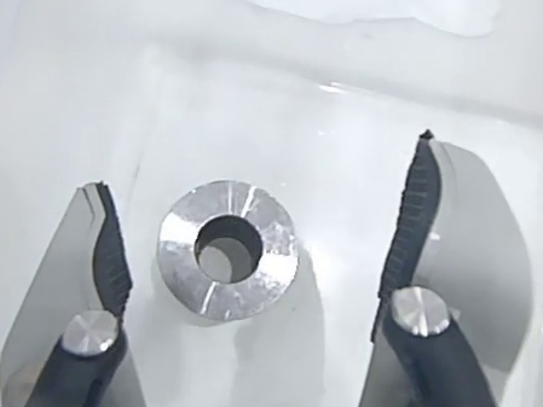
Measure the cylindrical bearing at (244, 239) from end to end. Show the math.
Real span ≈ 3.7 cm
Endpoints: (168, 285), (286, 214)
Apparent span = √((286 − 168)² + (285 − 214)²) = 138 px
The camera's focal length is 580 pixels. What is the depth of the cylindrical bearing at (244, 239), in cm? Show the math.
Distance from the camera = focal length × real span / apparent span = 580 × 3.7 / 138 = 15.6 cm
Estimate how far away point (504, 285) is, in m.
0.101
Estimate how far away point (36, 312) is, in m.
0.097
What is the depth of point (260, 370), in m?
0.200
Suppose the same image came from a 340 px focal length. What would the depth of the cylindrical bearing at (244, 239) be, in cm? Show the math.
Distance from the camera = focal length × real span / apparent span = 340 × 3.7 / 138 = 9.1 cm
